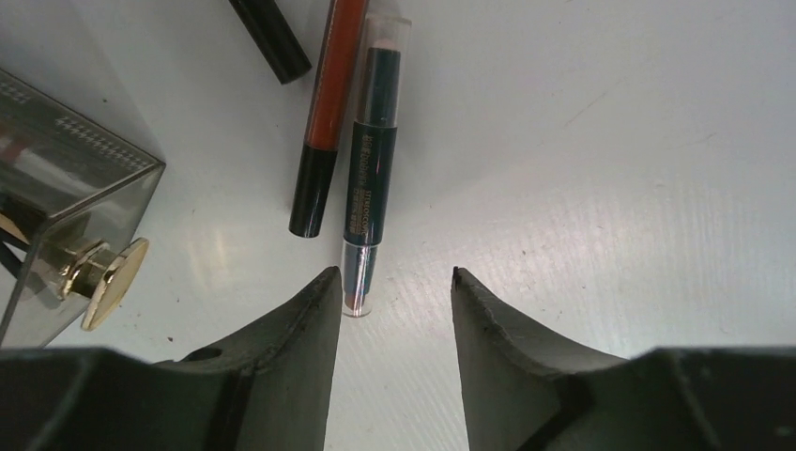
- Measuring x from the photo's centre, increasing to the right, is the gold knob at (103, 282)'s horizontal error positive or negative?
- negative
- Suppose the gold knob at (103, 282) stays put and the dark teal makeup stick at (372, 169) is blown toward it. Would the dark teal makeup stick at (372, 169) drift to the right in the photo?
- no
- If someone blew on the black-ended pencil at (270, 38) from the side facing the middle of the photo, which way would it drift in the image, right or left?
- left
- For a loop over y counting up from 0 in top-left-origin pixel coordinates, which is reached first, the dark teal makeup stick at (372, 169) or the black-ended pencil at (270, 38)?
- the black-ended pencil
